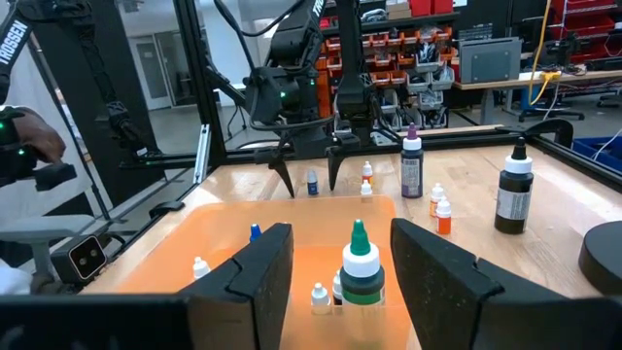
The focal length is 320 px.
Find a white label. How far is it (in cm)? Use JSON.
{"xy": [512, 202], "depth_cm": 38.0}
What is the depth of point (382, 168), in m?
0.65
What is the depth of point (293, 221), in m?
0.43
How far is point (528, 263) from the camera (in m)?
0.34
